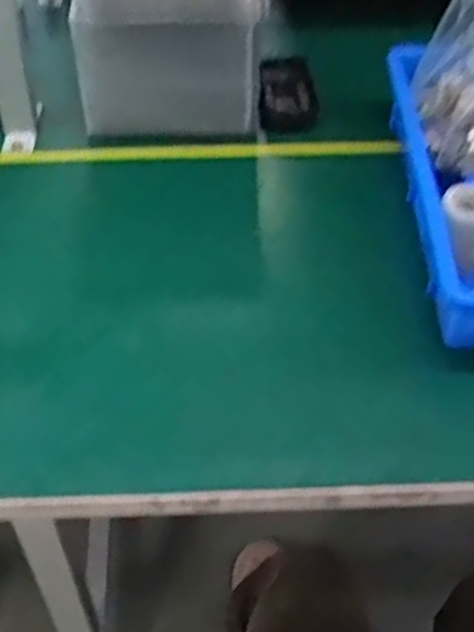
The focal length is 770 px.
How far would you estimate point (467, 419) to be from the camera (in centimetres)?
60.5

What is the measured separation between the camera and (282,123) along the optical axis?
818mm

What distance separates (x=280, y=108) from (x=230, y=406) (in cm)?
34.6

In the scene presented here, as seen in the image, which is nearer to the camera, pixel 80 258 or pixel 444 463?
pixel 444 463

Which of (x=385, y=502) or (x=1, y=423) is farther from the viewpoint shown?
(x=1, y=423)

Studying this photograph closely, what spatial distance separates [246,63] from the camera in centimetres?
75.6

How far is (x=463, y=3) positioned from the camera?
751 millimetres

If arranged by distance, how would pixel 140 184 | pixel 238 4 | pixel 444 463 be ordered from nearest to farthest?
1. pixel 444 463
2. pixel 238 4
3. pixel 140 184

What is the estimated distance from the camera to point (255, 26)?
729mm

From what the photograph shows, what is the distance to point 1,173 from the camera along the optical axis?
2.578 feet

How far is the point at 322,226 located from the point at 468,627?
41.8 centimetres

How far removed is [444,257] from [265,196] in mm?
243

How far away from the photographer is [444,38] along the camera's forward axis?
79.5cm

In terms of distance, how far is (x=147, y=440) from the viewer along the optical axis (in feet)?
2.32

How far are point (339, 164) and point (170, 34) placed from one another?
0.683 ft

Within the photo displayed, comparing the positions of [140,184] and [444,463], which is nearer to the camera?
[444,463]

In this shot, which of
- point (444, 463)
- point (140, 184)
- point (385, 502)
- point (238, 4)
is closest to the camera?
point (385, 502)

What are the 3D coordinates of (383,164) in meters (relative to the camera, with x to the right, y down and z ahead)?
(0.146, -0.148, 0.801)

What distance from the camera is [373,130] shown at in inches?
46.18

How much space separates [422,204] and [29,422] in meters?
0.41

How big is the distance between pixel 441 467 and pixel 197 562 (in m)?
0.63

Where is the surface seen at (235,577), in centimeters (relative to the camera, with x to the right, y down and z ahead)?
(-0.3, 40.7, 116.2)

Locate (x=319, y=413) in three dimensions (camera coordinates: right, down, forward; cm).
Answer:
(6.8, 8.2, 63.7)
